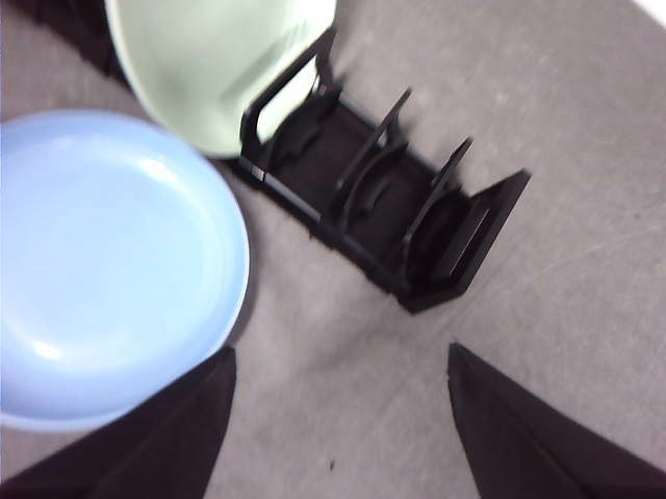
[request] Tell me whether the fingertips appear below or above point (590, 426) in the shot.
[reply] above
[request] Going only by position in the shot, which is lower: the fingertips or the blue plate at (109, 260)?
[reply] the fingertips
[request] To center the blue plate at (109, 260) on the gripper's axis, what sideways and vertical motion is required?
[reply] left by 15.7 cm / down by 5.1 cm
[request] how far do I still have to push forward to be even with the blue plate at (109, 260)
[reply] 19.0 cm
